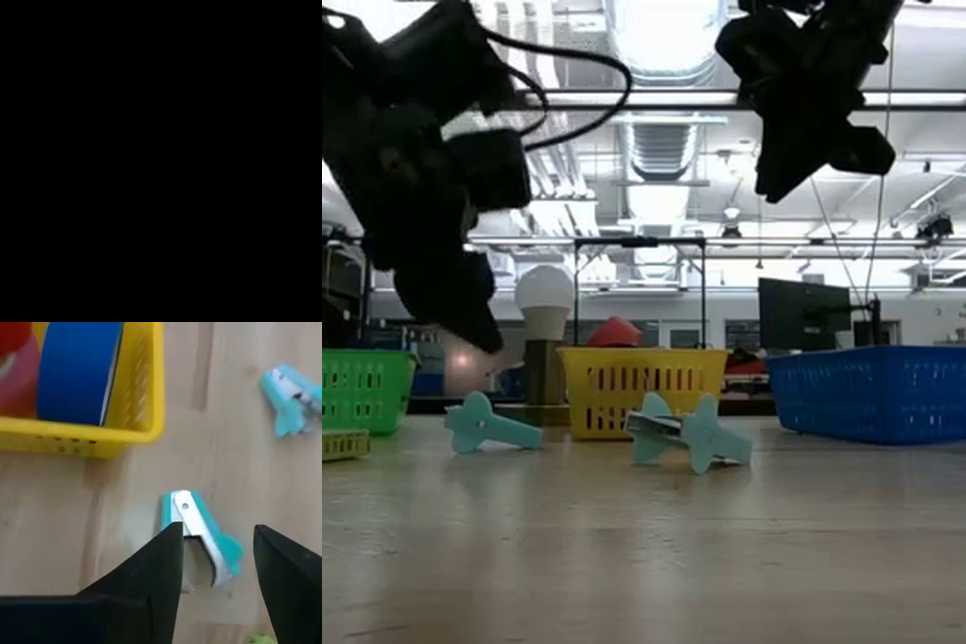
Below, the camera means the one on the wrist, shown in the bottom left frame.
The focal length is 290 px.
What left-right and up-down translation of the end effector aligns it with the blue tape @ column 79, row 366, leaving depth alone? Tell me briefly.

Slide 5.4 cm to the left and 6.0 cm up.

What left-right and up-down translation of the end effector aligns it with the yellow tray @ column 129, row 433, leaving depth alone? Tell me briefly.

Slide 3.4 cm to the left and 3.7 cm up.

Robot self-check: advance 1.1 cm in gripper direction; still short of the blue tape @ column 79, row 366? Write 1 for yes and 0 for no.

1

